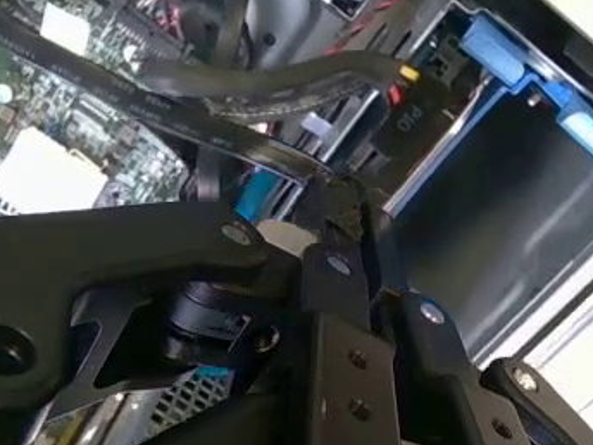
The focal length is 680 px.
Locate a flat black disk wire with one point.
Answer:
(205, 85)

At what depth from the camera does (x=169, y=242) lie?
0.101m

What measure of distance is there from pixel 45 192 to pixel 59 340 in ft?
0.901

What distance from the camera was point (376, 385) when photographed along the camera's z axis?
8.8 centimetres

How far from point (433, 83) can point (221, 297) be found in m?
0.086

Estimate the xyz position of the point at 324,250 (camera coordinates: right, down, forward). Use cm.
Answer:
(0.5, 0.5, 12.4)

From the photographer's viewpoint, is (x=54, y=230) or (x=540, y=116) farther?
(x=540, y=116)

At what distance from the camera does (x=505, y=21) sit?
0.163 m

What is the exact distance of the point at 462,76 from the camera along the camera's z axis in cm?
17.2

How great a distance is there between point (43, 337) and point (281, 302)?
0.045m

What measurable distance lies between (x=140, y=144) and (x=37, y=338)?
261 millimetres

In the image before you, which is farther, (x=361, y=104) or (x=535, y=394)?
(x=361, y=104)

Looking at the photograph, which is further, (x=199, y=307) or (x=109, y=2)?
(x=109, y=2)

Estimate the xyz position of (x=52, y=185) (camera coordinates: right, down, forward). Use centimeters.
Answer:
(-11.5, -1.7, 32.9)

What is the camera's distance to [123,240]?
95mm

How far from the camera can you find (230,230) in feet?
0.368

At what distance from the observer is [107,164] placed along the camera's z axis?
32.9cm

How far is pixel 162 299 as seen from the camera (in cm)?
10.3
